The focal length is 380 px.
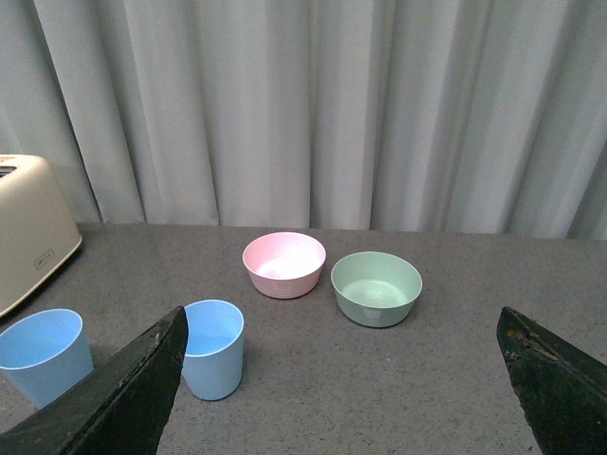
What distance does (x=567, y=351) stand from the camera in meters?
0.079

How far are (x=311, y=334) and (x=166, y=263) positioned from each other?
276 mm

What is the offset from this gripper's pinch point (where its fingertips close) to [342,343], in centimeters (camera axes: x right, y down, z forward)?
(3.9, 11.3, 35.8)

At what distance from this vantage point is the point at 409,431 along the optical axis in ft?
1.188

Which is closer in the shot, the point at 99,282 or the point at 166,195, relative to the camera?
the point at 99,282

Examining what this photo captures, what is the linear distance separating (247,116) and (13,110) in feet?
1.219

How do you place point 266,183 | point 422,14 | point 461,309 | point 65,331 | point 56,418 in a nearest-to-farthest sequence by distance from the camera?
point 56,418, point 65,331, point 461,309, point 422,14, point 266,183

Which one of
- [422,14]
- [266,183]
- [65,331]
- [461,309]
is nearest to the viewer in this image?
[65,331]

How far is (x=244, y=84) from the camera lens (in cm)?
57.5

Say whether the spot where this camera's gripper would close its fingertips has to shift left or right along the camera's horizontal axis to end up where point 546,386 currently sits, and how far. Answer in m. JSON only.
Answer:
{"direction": "right", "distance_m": 0.045}

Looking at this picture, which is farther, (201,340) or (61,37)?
(61,37)

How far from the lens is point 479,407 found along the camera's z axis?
0.385m

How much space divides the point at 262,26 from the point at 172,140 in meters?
0.228

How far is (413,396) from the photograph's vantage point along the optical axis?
1.297ft

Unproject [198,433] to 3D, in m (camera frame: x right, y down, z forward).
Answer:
(-0.102, 0.195, 0.362)

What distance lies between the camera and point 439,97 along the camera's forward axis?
58.1 cm

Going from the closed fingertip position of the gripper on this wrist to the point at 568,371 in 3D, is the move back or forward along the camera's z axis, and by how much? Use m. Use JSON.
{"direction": "back", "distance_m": 0.025}

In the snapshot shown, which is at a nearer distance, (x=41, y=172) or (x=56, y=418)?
(x=56, y=418)

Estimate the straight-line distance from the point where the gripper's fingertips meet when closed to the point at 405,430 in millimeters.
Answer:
326

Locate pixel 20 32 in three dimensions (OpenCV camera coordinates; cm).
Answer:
(-41.2, -28.9, 54.4)

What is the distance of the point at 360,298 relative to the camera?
526 millimetres

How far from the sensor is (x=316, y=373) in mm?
420

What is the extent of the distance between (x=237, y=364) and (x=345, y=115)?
1.345ft

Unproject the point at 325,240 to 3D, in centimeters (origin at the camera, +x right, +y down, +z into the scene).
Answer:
(3.8, 1.5, 66.8)

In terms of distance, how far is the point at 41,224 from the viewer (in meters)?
0.540

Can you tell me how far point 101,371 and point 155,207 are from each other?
681 millimetres

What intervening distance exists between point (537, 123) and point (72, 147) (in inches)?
30.39
